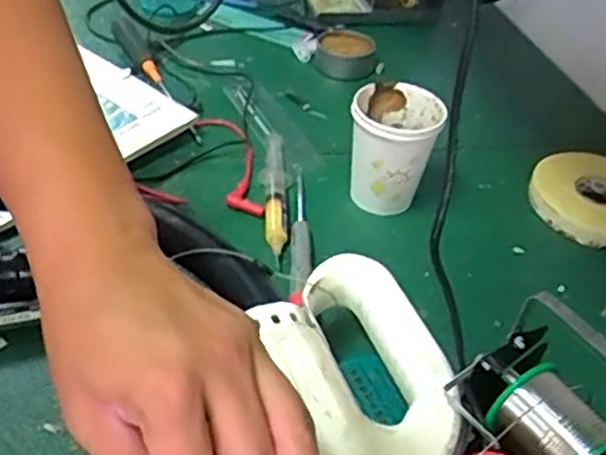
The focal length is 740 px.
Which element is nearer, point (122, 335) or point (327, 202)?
point (122, 335)

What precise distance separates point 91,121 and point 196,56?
0.492 m

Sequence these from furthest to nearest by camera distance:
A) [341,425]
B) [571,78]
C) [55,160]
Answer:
[571,78] > [341,425] > [55,160]

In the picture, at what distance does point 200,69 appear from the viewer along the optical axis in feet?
2.627

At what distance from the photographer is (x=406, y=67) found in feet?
2.859

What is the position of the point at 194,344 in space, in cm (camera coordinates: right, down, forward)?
(-4.1, 4.5, 28.1)

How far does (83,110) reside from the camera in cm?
35.0

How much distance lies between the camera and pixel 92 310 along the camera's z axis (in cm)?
29.4

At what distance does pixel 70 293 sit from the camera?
30.3 centimetres

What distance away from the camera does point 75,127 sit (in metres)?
0.340

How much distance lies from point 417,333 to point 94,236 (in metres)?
0.207

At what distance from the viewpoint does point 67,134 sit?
33.4 centimetres

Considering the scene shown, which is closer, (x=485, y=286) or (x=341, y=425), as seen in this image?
(x=341, y=425)

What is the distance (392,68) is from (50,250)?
2.101 ft

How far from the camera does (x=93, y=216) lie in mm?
321

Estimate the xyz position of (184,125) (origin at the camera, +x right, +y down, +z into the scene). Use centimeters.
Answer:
(-10.8, -9.3, 67.4)

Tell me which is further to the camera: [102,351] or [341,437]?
[341,437]

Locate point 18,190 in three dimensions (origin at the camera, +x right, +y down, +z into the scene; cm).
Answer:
(-12.6, -1.6, 32.6)

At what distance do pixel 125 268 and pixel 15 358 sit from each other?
21.0 centimetres

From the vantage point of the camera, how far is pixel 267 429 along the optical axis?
0.965 ft

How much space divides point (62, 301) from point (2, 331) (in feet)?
0.670

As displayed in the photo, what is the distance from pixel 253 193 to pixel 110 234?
0.308 meters

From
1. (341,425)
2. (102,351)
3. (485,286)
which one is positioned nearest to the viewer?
(102,351)
